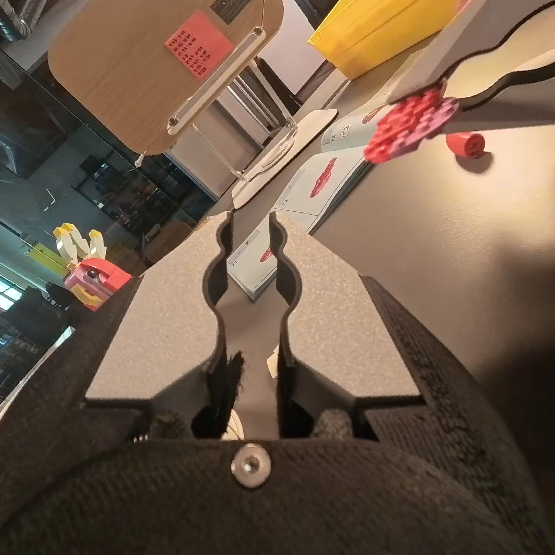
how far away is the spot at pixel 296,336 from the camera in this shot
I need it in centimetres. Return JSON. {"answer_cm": 7.9}
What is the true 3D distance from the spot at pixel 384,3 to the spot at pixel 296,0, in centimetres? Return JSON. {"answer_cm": 231.8}
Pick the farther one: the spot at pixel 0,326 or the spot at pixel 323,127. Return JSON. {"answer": "spot at pixel 0,326"}
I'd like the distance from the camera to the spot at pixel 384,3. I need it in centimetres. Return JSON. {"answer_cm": 39.9}
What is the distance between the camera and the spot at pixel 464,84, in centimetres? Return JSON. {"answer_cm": 27.5}
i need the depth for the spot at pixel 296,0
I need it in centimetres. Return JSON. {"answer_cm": 208.1}
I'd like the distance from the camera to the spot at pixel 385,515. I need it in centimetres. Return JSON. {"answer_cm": 5.0}
